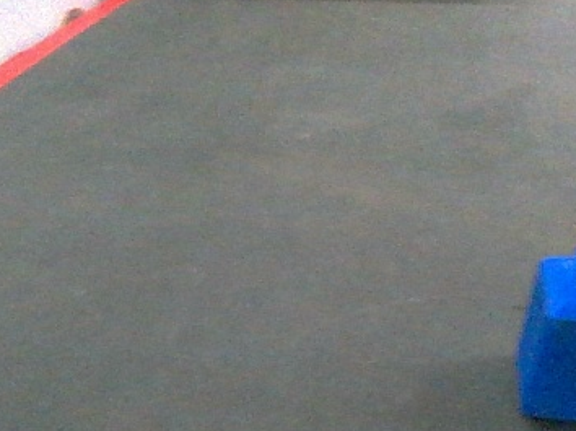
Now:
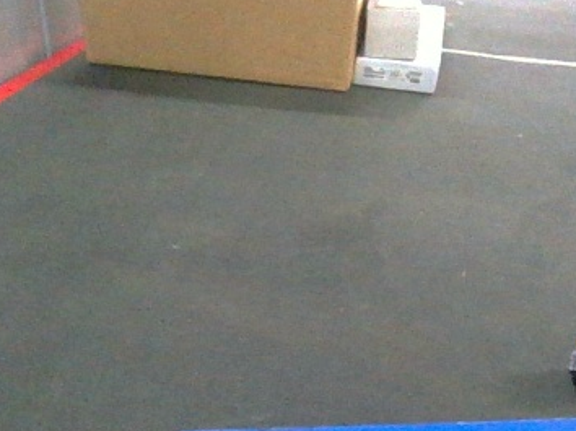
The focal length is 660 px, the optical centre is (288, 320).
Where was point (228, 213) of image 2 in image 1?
[357, 103]
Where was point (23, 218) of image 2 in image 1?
[143, 117]
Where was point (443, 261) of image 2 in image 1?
out of view
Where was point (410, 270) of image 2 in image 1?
[572, 150]
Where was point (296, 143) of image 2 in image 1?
[423, 33]
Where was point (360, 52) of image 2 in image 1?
out of view
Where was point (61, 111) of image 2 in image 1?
[170, 17]
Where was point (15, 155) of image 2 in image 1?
[129, 60]
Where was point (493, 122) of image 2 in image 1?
out of view
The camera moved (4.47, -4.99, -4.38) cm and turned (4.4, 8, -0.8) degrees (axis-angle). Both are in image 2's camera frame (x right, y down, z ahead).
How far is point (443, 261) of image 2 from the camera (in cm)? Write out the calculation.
In image 1: out of view, so can't triangulate
Depth by eye ≈ 66.7 cm
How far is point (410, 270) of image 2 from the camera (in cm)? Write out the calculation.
In image 1: (572, 150)
Lens distortion: small
Without the rotation = (572, 150) rotated by (-4.4, -8, 0.8) degrees = (467, 213)
Disparity in x = 467 − 410 = 57 px
Pixels from centre = 467 − 288 = 179 px
Depth = (focal length × move right − pixels from centre × move ahead) ÷ disparity = (660 × 4.47 − 179 × (-4.38)) ÷ 57 = (2950.2 − (-784.02)) ÷ 57 = 3734.22 ÷ 57 = 65.5 cm
